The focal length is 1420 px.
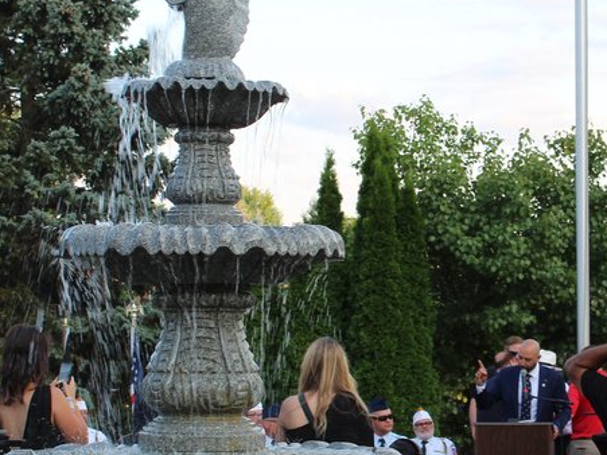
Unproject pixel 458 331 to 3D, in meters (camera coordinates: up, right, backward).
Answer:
(-2.22, 3.28, -30.06)

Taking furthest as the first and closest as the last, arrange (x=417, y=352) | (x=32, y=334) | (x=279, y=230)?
(x=417, y=352)
(x=32, y=334)
(x=279, y=230)

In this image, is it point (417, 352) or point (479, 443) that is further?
point (417, 352)

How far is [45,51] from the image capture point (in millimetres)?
28131

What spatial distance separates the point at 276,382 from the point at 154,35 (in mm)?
19890

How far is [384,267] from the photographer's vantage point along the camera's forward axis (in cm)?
2707

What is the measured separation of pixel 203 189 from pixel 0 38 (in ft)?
74.7

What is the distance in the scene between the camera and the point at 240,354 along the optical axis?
690 cm

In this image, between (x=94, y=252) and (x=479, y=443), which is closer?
(x=94, y=252)

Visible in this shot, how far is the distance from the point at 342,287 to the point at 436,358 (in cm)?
329

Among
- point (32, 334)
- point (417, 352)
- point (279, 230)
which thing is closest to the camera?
point (279, 230)

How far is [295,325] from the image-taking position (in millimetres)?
27424

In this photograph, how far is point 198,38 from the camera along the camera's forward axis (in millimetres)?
7089

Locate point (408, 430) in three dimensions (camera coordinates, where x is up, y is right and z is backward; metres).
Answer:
(-3.75, 1.94, -26.25)

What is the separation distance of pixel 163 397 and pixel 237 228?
0.99 metres

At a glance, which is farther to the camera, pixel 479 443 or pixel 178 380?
pixel 479 443

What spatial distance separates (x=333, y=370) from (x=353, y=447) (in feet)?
4.39

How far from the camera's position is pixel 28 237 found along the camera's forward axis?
2772cm

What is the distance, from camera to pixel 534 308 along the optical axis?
95.9ft

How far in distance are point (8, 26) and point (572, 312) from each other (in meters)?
12.6

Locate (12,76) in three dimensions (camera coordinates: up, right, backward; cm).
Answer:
(298, -570, -2894)

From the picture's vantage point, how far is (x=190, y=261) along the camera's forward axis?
255 inches

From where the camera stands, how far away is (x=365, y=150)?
94.5 ft
